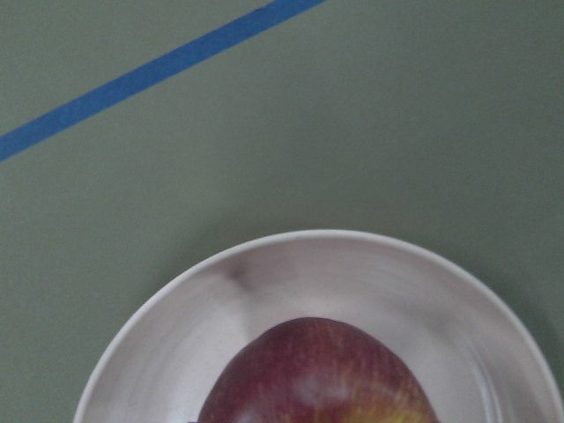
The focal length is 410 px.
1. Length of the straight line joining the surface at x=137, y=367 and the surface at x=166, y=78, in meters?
approx. 0.123 m
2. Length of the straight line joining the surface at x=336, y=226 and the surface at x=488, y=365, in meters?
approx. 0.085 m
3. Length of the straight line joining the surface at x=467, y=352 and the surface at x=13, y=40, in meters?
approx. 0.238 m
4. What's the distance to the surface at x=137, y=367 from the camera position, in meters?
approx. 0.166 m
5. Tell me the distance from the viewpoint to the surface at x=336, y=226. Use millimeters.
approx. 182 mm
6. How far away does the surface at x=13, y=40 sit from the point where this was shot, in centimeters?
approx. 17.9 cm
